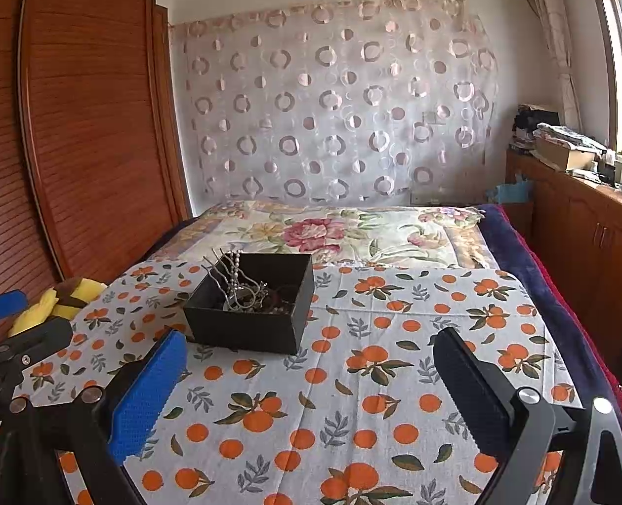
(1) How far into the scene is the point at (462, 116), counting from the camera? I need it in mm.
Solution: 1759 millimeters, roughly.
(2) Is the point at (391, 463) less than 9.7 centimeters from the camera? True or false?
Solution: False.
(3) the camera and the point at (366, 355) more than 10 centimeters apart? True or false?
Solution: True.
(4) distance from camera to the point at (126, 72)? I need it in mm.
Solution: I'd say 934 millimeters.
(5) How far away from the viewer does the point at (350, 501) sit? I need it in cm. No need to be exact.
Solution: 17 centimeters, roughly.
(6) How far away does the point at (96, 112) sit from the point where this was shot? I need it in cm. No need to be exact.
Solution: Roughly 83 centimeters from the viewpoint.
